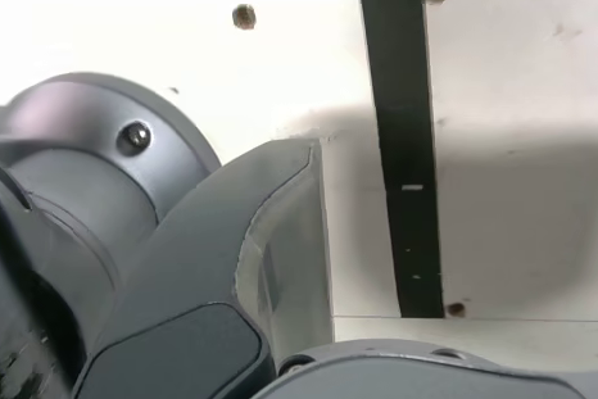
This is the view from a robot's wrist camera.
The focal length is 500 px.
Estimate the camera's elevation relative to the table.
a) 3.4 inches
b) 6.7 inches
b
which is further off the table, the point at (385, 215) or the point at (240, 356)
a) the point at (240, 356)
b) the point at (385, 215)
a
